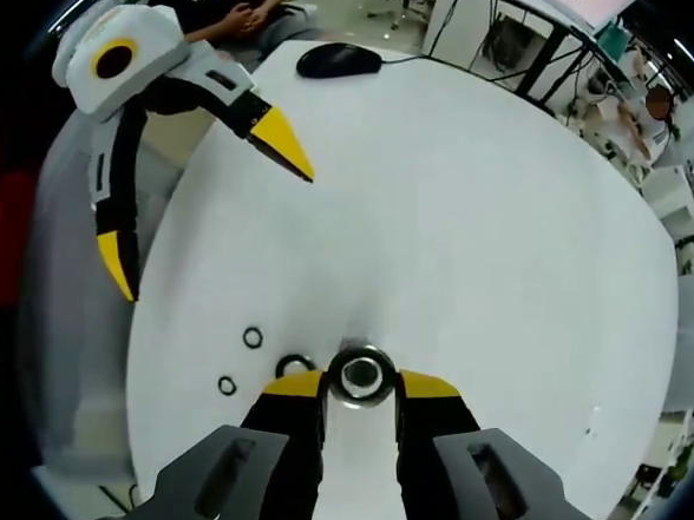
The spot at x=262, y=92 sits 10.0 inches from the camera.
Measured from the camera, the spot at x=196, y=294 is 7.8 inches away.
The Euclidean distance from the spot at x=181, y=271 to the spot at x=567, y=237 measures 16.7 inches.
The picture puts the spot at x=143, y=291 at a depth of 7.8 inches.
